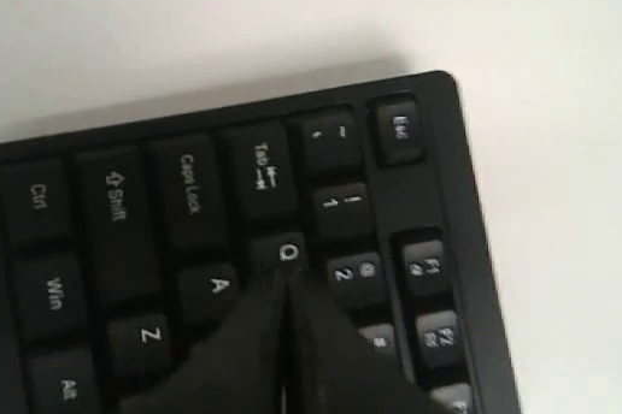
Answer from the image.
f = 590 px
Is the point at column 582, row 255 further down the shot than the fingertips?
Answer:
no
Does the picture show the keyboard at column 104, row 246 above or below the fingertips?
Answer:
above
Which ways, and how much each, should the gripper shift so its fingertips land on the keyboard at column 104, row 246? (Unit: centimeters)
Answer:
left 4.5, up 0.6, forward 3.4
